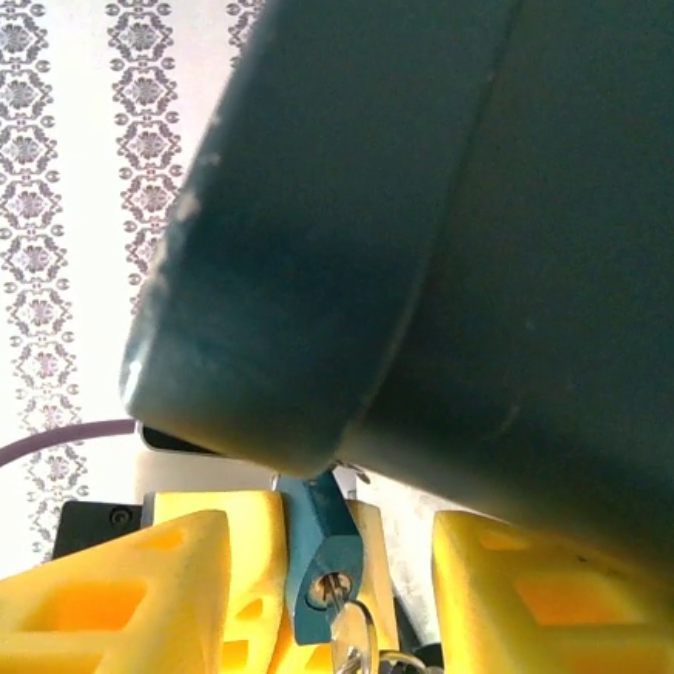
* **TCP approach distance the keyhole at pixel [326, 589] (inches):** 0.3
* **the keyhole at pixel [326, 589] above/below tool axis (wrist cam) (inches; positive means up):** -0.8
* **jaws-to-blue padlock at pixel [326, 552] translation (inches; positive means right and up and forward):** 0.0, -0.5, 0.4
